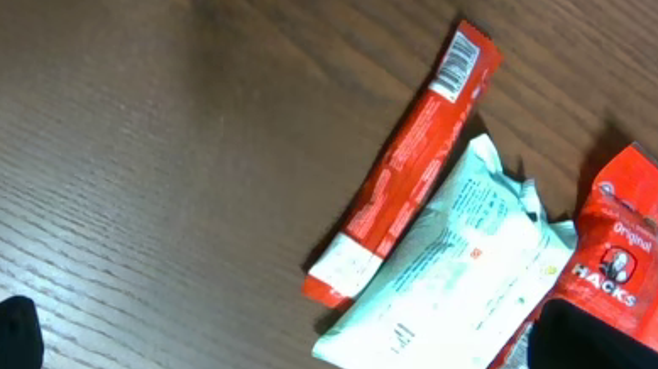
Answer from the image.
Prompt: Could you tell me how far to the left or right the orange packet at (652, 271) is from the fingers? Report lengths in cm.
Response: right 18.4

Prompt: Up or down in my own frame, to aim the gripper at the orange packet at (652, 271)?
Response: down

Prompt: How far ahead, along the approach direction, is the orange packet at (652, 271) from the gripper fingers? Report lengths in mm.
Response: 143

